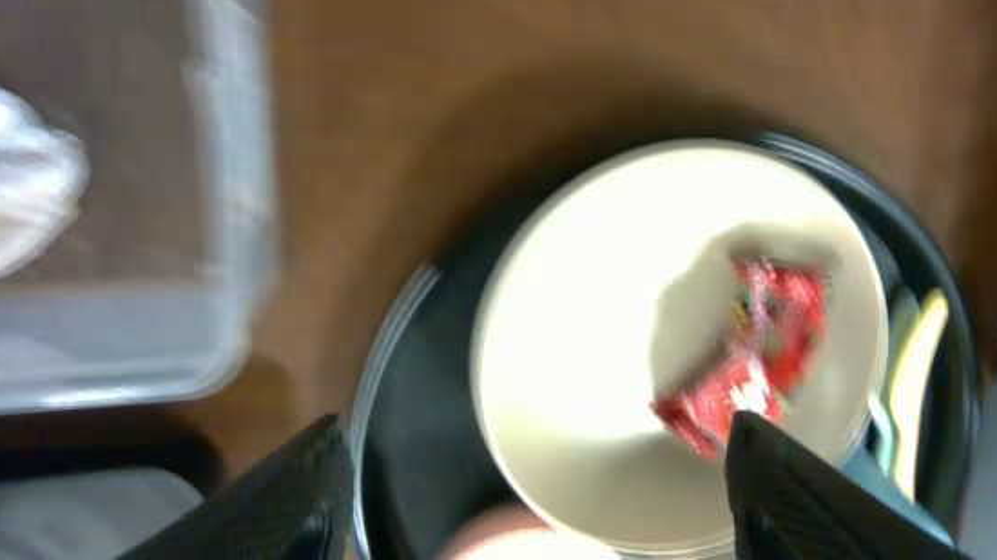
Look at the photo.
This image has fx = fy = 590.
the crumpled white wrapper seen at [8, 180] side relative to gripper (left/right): Left.
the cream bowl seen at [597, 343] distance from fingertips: 22.9 centimetres.
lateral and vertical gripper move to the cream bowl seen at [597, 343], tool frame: Right: 2.9 centimetres, down: 12.2 centimetres.
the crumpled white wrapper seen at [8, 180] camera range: 23.9 centimetres.
